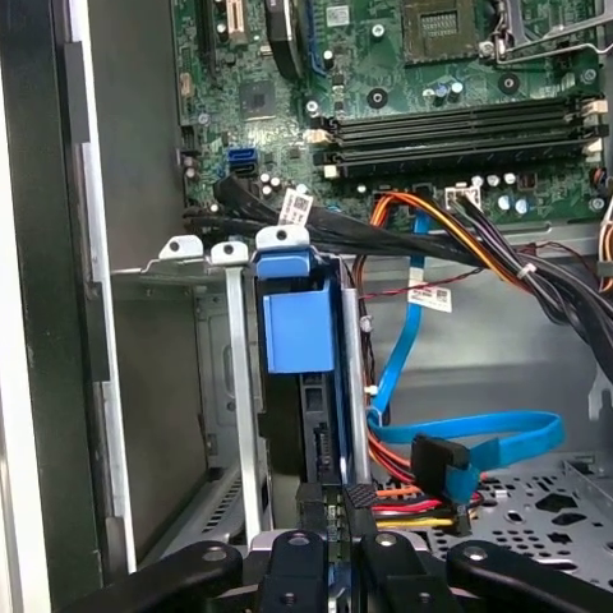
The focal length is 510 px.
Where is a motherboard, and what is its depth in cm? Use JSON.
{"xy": [339, 101], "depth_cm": 30.2}
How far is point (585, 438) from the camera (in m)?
0.31
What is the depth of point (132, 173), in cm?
23.1
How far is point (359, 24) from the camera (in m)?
0.30
